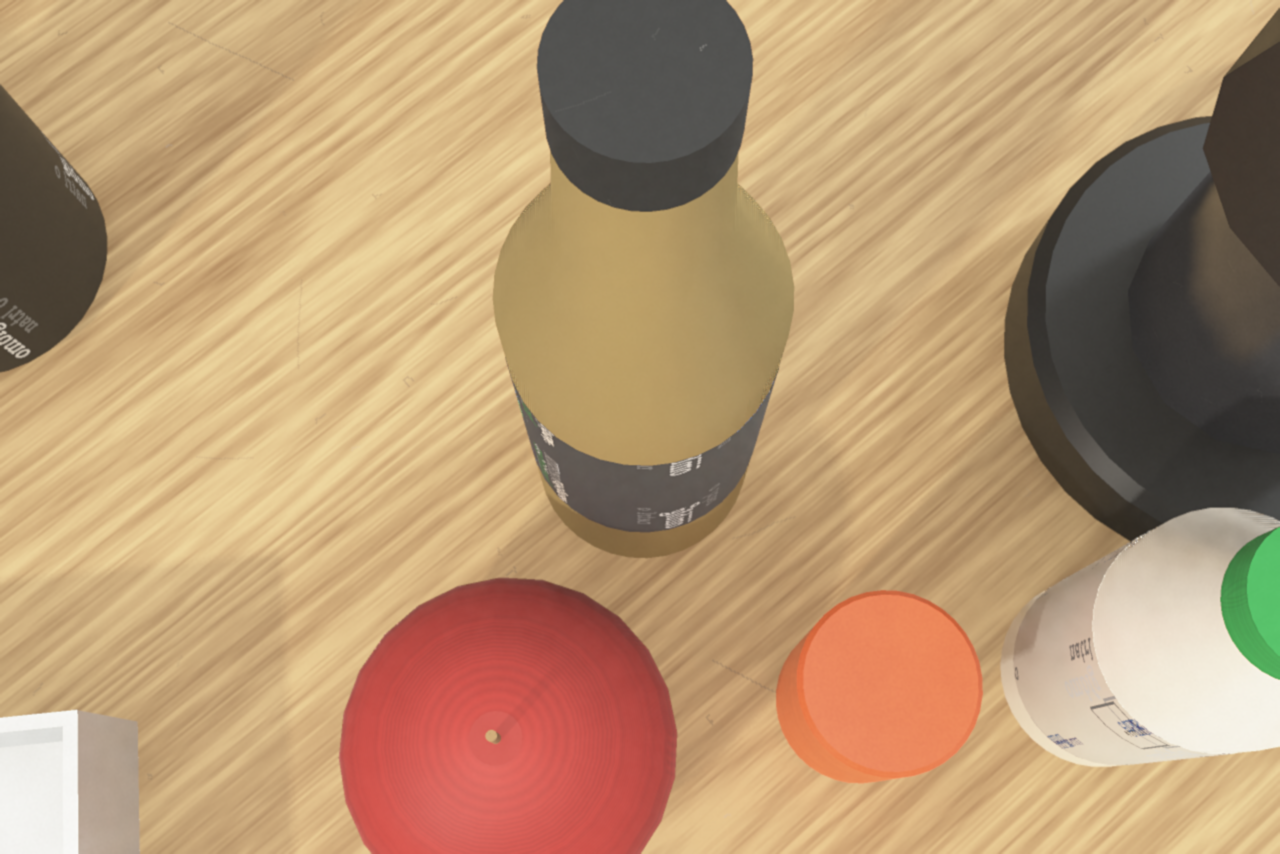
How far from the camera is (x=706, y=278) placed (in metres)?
0.254

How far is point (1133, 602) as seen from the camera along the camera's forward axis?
31.1 centimetres

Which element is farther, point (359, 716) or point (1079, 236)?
point (1079, 236)

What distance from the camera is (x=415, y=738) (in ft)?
1.104

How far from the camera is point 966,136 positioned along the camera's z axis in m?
0.455

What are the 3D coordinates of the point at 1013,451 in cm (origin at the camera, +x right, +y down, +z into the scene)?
(10.8, 0.7, 43.0)

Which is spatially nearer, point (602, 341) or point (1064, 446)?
point (602, 341)

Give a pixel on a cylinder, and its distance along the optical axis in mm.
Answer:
(880, 689), 353 mm

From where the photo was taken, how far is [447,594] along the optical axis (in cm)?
36.5

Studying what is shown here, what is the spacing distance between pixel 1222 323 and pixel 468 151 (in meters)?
0.224

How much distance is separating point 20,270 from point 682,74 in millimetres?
252

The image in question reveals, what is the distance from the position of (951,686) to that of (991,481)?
3.59 inches

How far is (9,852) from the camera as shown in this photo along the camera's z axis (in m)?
0.399

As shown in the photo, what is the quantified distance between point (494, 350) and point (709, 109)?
24.0cm

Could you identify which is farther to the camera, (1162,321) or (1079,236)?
(1079,236)

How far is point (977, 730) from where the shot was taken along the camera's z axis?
0.410 metres

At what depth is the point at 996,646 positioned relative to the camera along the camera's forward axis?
1.363 ft

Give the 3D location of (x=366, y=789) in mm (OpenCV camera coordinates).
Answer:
(-63, 84, 344)
